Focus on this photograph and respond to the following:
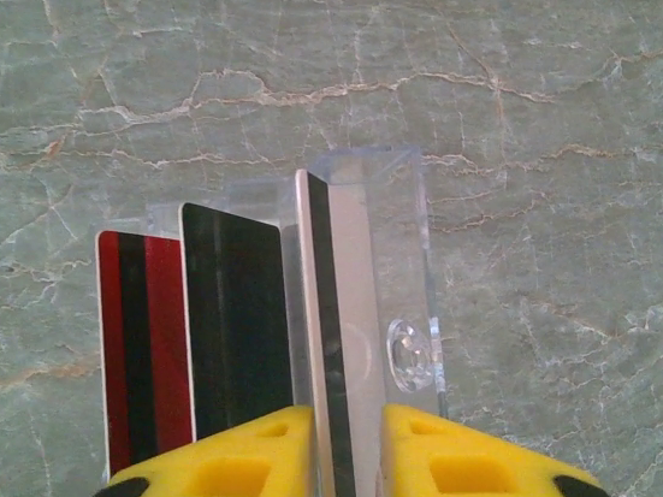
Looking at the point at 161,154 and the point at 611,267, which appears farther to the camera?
the point at 611,267

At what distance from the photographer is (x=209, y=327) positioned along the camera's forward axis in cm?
10.5

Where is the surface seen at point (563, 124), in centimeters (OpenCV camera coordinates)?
(11.3, -6.1, 22.4)

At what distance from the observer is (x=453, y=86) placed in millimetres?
219

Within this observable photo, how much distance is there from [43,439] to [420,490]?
0.177 m

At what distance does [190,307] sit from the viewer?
10.2 cm

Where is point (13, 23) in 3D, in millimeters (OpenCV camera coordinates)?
(-131, -93, 198)

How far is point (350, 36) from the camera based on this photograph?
21.6cm

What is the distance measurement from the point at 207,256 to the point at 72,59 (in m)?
0.144

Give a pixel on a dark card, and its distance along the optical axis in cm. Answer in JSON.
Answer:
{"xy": [241, 325], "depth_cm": 11.5}

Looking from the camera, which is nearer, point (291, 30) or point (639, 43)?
point (291, 30)

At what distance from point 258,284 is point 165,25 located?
0.144 metres

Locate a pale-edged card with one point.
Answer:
(341, 325)

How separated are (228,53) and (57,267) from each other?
0.376ft

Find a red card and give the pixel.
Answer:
(138, 349)

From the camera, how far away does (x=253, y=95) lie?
207mm

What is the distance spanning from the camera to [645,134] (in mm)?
230

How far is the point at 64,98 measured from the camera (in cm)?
19.7

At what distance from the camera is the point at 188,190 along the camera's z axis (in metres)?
0.199

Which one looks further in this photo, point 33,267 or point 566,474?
point 33,267
